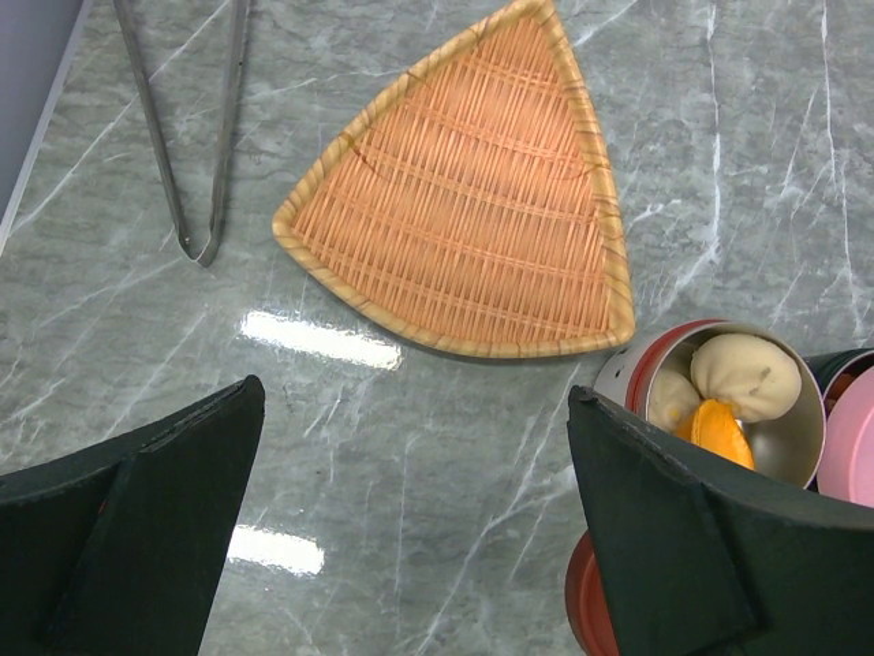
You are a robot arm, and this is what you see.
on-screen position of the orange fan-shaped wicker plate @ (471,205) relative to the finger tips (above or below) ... above
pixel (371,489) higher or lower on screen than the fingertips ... lower
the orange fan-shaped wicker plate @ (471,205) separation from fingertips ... 0.241 m
